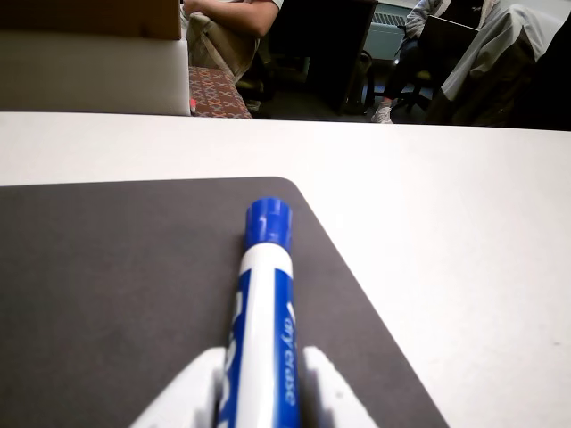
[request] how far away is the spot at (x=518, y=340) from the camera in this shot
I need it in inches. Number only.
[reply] 4.3
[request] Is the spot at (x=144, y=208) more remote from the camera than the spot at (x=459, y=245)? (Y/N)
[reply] N
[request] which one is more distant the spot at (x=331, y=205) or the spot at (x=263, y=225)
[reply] spot at (x=331, y=205)
